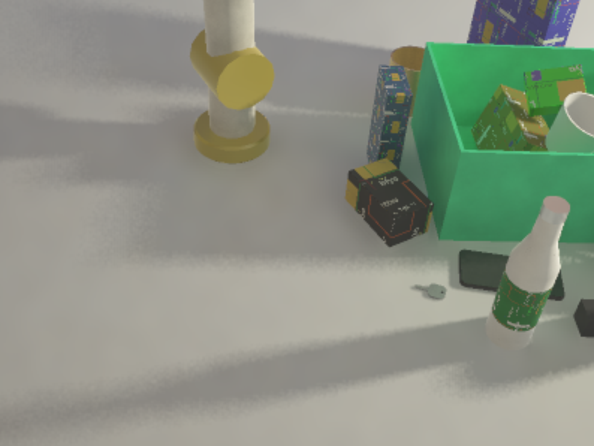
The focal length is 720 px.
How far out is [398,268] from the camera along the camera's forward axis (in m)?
1.042

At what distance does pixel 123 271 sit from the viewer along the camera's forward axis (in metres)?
1.011

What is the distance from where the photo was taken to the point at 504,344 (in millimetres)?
942

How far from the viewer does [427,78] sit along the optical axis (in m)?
1.178

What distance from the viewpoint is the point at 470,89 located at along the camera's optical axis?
124.9 cm

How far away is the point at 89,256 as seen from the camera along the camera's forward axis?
1.028m

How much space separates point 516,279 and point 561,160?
0.719 ft

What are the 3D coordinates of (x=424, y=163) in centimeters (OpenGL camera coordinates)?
(21.3, 9.9, -119.3)

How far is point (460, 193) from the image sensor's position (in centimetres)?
102.4

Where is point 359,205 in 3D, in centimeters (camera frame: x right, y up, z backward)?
(9.7, 2.7, -110.9)

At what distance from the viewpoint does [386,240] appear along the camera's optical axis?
107.0cm

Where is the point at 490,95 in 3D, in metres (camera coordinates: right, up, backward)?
(0.343, 0.227, -1.258)

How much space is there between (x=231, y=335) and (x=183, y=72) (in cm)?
64.5

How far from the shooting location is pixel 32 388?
2.857 ft
